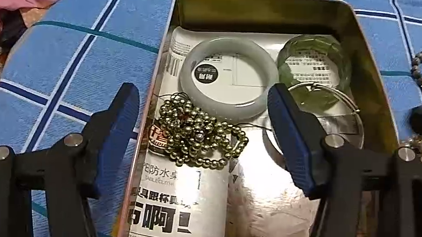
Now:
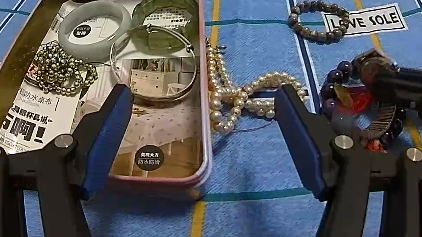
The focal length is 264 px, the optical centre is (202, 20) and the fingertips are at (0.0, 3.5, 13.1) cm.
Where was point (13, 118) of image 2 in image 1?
[143, 207]
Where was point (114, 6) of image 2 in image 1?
[250, 46]
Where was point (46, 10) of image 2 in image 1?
[166, 45]
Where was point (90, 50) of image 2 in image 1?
[240, 110]
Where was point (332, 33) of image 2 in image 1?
out of view
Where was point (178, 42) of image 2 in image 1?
[335, 100]
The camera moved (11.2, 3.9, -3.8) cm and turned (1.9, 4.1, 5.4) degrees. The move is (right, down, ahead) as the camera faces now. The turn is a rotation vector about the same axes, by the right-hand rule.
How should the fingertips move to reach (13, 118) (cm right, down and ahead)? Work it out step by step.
Match in image 1: (143, 207)
Lens distortion: too large to triangulate
Estimated depth ≈ 15.2 cm
Right of the camera ≈ -14.3 cm
Down from the camera ≈ 7.5 cm
From the fingertips = (right, down, depth) - fingertips = (-14.3, 7.5, 15.2) - (0.0, 3.5, 13.1) = (-14.3, 4.0, 2.1) cm
Would the fingertips close on that exact spot? no
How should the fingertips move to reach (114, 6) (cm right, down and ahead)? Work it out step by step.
Match in image 1: (250, 46)
Lens distortion: small
Corrected for the turn = (250, 46) rotated by (-1.9, -4.1, -5.4) degrees = (233, 51)
Parallax in x = 233 - 114 = 119 px
Pixels from centre = 233 - 202 = 31 px
Depth = (focal length · move right - pixels from centre · move ahead) / parallax = (264 · 11.2 - 31 · (-3.8)) / 119 = (2956.8 - (-117.8)) / 119 = 3074.6 / 119 = 25.8 cm
Right of the camera ≈ -9.0 cm
Down from the camera ≈ -1.4 cm
From the fingertips = (right, down, depth) - fingertips = (-9.0, -1.4, 25.8) - (0.0, 3.5, 13.1) = (-9.0, -4.9, 12.7) cm
Would the fingertips close on that exact spot? no
